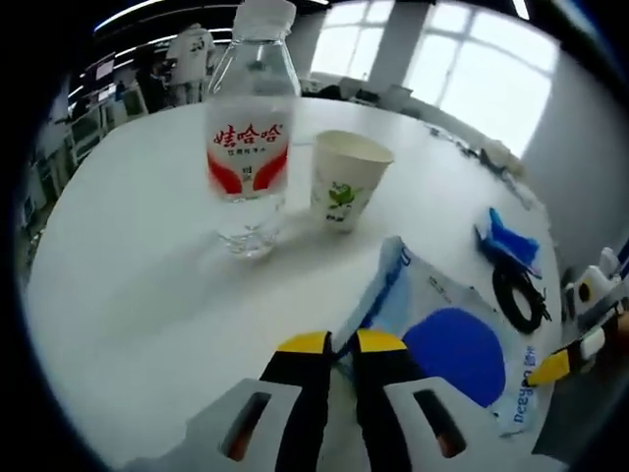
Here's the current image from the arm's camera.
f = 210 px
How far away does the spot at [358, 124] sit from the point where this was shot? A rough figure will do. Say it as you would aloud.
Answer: five hundred sixty-eight millimetres
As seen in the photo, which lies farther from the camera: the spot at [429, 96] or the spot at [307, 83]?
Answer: the spot at [307, 83]
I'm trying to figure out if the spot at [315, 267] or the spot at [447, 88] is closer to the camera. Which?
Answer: the spot at [315, 267]
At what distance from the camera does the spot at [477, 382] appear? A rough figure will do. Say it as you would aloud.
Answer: one hundred six millimetres
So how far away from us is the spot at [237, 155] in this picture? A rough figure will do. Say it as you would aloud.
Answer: ninety-three millimetres
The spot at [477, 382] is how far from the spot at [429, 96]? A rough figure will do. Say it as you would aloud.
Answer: two thousand eight hundred forty-six millimetres
